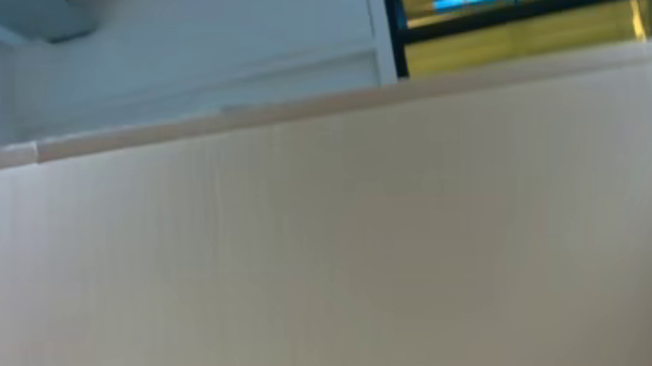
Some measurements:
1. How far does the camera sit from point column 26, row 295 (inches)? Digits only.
32.0
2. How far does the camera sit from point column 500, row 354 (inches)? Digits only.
26.6
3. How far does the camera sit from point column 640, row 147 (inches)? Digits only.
26.1
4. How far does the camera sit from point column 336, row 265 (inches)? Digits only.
28.8
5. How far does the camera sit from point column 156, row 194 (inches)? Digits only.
31.1
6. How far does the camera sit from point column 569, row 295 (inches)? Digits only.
26.2
